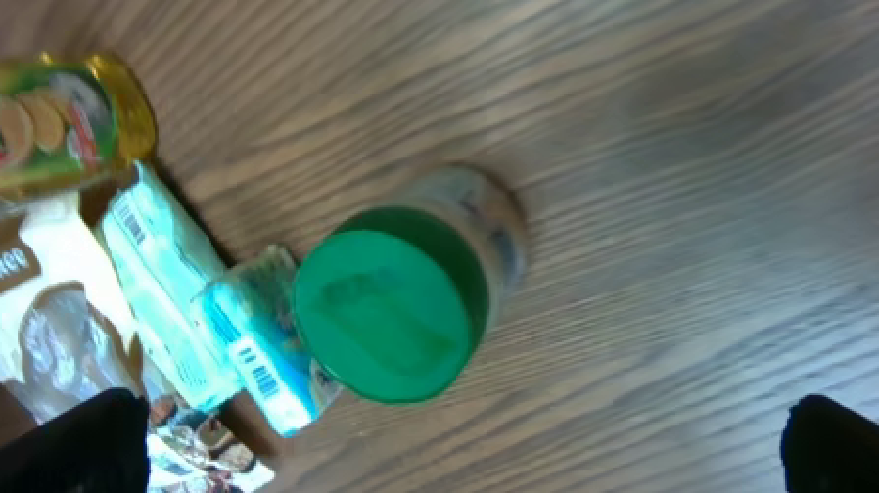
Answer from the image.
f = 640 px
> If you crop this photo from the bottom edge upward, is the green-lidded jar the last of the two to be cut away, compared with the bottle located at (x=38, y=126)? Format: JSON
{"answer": "no"}
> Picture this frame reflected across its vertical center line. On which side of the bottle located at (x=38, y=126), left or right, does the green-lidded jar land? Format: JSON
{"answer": "left"}
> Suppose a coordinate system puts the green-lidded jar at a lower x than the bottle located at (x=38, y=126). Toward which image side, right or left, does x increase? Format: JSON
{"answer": "left"}
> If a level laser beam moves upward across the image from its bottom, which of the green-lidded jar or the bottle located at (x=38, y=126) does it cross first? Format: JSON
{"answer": "the green-lidded jar"}
